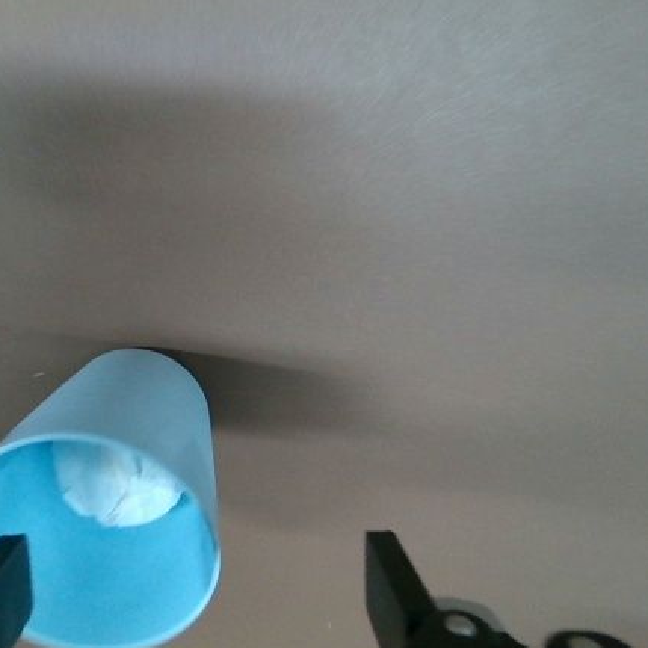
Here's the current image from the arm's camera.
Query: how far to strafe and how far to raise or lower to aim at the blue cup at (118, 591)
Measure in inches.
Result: left: 1.1 inches, down: 1.1 inches
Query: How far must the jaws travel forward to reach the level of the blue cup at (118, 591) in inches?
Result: around 0.8 inches
